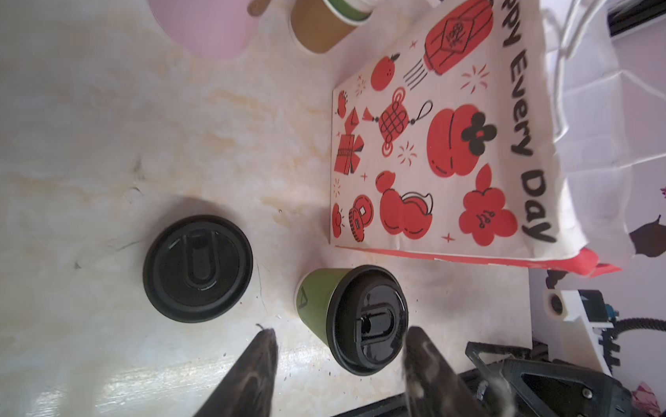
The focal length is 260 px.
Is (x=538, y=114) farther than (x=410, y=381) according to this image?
Yes

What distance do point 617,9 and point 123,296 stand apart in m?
1.078

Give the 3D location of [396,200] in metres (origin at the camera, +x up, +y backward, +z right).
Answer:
(0.009, -0.258, 0.062)

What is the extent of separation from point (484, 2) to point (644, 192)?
2.242ft

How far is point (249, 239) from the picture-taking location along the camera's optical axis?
11.93 inches

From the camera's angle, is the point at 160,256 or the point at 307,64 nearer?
the point at 160,256

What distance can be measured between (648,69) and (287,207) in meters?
0.852

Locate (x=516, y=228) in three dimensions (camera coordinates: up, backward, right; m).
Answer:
(-0.012, -0.172, 0.122)

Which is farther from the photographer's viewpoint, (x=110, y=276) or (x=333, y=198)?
(x=333, y=198)

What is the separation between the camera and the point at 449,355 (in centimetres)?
47.3

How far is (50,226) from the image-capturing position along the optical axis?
0.219 m

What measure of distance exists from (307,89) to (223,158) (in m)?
0.147

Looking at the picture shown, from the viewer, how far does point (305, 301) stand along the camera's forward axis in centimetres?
28.8

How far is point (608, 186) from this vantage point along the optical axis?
219 mm

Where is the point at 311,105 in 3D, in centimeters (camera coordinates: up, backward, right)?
(13.3, -35.8, -2.9)

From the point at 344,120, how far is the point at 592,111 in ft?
0.810

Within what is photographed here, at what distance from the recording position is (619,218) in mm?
210

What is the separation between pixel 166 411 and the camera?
0.831 ft

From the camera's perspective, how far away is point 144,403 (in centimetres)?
24.6

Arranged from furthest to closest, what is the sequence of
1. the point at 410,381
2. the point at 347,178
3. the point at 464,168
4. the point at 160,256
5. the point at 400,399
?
the point at 400,399 → the point at 347,178 → the point at 160,256 → the point at 464,168 → the point at 410,381

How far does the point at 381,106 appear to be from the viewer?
277mm

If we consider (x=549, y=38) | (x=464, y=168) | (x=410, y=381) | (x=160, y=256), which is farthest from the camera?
(x=160, y=256)

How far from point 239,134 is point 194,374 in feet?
0.771
